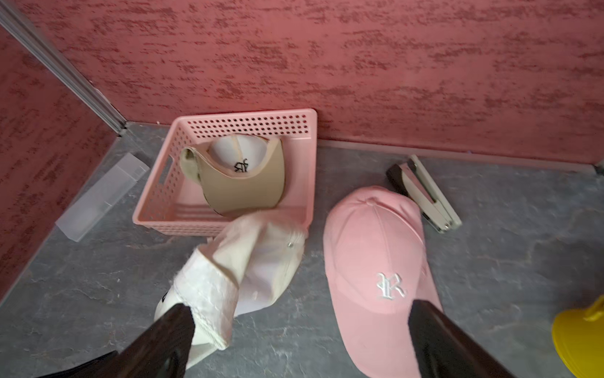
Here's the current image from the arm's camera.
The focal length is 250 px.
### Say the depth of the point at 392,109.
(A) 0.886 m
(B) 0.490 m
(B) 0.490 m

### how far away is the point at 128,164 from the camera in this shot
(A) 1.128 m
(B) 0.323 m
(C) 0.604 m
(C) 0.604 m

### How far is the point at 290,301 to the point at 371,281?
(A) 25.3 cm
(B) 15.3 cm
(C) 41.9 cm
(B) 15.3 cm

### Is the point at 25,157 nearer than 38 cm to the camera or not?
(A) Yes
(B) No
(B) No

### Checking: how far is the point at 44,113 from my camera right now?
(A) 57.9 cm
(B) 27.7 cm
(A) 57.9 cm

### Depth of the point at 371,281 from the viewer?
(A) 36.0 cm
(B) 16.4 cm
(A) 36.0 cm

